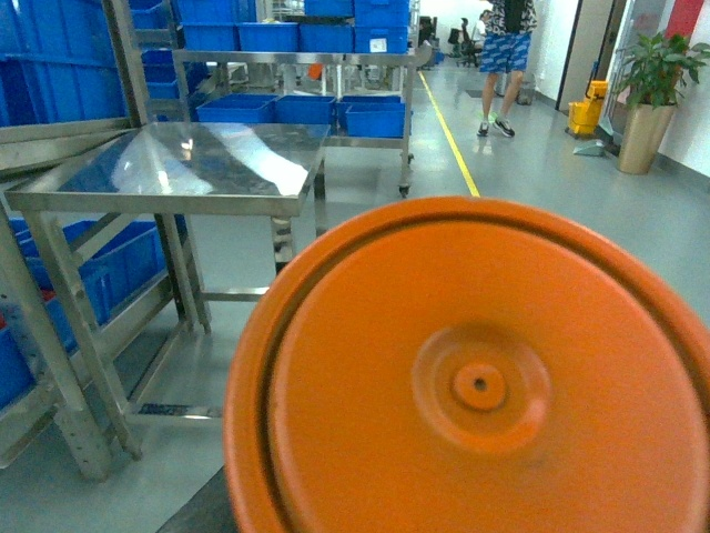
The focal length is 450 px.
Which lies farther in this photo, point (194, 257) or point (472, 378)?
point (194, 257)

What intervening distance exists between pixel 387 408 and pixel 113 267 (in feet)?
4.86

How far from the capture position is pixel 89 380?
3.730ft

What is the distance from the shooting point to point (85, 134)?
1.09 metres

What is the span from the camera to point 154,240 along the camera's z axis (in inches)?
62.84

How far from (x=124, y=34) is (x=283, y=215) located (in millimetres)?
813

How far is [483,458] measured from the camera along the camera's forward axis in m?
0.09

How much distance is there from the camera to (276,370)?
0.300 ft

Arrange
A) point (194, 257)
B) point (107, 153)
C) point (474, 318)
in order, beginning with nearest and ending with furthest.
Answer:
point (474, 318)
point (107, 153)
point (194, 257)

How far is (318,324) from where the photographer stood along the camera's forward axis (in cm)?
9.6

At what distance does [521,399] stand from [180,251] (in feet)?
5.13

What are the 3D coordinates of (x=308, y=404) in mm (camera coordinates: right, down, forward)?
(-11, 26, 90)

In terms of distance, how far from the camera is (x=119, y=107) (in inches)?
51.22

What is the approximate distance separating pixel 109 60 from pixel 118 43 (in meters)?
0.06

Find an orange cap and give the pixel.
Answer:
(477, 379)

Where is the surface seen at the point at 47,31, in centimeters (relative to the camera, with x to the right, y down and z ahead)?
(-73.2, -57.2, 103.0)

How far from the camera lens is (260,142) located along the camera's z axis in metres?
1.16

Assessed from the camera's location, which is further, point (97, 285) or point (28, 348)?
point (97, 285)
